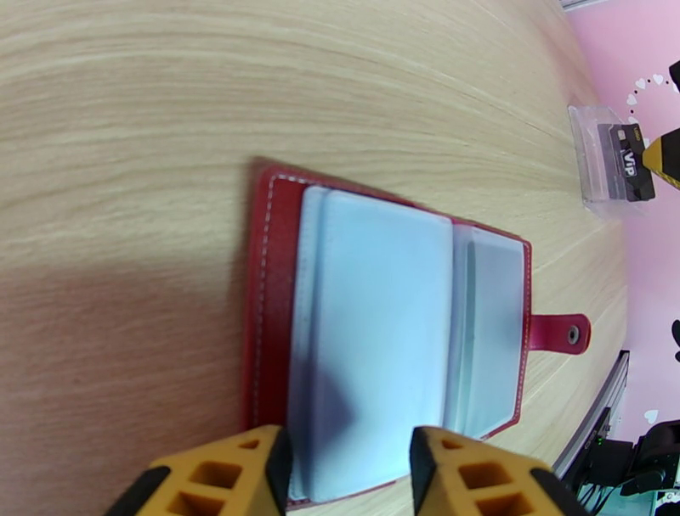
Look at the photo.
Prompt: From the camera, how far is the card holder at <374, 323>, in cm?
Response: about 10.6 cm

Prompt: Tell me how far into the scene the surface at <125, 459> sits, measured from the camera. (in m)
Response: about 0.069 m

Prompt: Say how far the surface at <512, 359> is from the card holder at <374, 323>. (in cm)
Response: about 9.9 cm

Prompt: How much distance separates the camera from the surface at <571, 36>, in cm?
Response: about 40.4 cm

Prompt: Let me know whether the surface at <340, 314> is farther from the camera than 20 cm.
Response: no

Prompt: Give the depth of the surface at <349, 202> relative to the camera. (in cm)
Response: about 10.1 cm

